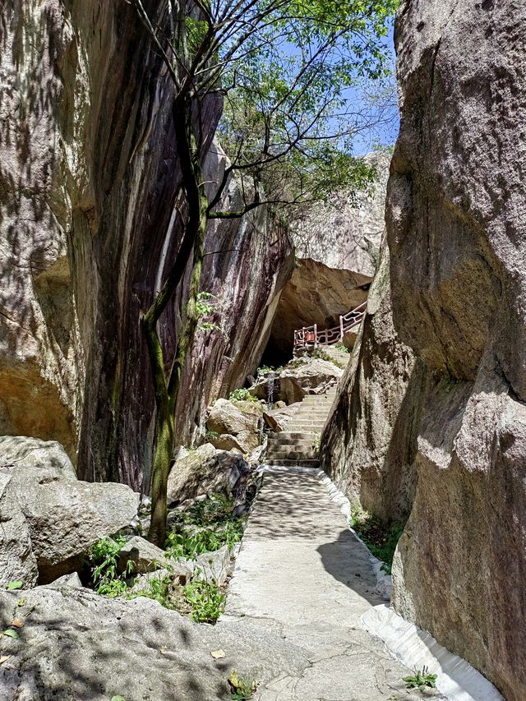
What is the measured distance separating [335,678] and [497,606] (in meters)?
0.98

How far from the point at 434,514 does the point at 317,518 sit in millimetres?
3648

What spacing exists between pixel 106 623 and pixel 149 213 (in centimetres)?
711

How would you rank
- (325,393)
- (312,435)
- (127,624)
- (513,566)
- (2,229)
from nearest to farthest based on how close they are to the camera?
(513,566)
(127,624)
(2,229)
(312,435)
(325,393)

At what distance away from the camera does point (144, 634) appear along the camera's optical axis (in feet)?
9.41

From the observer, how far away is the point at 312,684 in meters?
2.72

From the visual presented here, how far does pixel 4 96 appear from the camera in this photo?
4781 millimetres

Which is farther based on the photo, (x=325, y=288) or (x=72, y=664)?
(x=325, y=288)

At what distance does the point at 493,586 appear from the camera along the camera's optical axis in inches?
93.6

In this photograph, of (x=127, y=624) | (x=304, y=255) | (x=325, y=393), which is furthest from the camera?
(x=304, y=255)

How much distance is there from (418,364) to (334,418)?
13.4 ft

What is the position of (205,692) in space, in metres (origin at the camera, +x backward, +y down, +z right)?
(-2.50, 1.58, -0.26)

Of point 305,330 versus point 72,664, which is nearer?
point 72,664

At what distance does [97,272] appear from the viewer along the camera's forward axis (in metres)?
6.66

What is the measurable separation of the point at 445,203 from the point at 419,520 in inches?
73.7

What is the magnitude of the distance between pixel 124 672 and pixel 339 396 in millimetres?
7607

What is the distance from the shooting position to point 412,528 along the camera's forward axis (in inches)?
133

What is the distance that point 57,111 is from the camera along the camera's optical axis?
5.04 metres

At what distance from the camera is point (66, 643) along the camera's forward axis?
2.44 m

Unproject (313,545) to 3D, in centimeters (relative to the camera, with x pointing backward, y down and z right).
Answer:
(-545, 196, 51)

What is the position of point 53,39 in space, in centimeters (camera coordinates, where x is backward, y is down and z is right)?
(-498, -286, -193)

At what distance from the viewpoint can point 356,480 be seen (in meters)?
7.13

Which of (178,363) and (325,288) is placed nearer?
(178,363)
